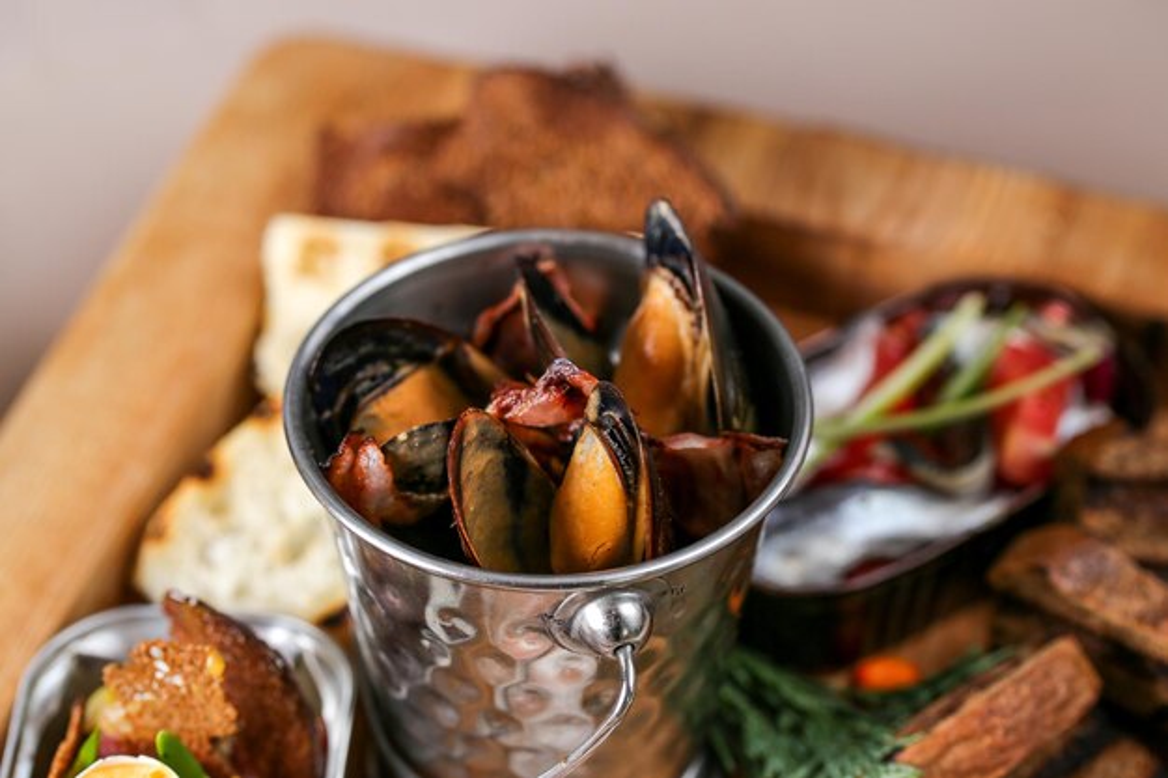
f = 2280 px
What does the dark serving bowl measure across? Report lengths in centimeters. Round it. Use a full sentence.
Side to side, the width of the dark serving bowl is about 7 cm.
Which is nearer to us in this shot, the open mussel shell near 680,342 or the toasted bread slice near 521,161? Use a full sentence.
Between the toasted bread slice near 521,161 and the open mussel shell near 680,342, the nearer to the camera turns out to be the open mussel shell.
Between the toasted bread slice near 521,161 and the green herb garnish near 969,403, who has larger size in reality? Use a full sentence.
The larger object between the toasted bread slice near 521,161 and the green herb garnish near 969,403 turns out to be the toasted bread slice.
